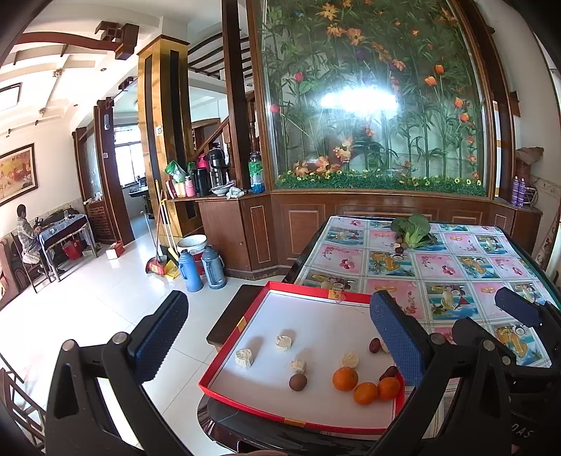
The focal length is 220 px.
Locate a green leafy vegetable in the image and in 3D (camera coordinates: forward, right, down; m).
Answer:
[414,230], at (0.523, 0.384, -0.003)

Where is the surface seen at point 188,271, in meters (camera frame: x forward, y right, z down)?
(1.543, -0.690, 0.311)

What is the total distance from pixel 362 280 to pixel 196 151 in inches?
75.85

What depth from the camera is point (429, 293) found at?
354 millimetres

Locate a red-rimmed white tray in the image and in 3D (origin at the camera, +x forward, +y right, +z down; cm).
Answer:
(245,400), at (20.6, -4.0, 21.1)

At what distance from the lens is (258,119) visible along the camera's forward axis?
4.504 ft

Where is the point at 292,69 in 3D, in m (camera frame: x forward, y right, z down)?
(1.197, 0.104, -1.129)

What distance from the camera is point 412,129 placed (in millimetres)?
1103

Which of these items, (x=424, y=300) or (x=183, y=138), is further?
(x=183, y=138)

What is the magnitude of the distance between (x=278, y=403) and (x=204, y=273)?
1625 millimetres

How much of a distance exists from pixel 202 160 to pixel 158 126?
1.819 feet

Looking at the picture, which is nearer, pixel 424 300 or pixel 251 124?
pixel 424 300

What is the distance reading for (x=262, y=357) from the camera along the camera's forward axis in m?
0.272

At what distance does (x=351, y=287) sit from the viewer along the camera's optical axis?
0.428 meters

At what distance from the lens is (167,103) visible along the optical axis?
5.047ft

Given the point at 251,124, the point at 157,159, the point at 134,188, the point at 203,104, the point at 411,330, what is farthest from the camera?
the point at 203,104

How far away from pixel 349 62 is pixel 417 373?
1.604 meters

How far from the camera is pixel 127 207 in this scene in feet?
10.519

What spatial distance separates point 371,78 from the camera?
3.453 ft

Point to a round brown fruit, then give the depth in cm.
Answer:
[298,381], 21.7 cm

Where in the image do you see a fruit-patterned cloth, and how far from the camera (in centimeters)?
(438, 267), 42.8 centimeters
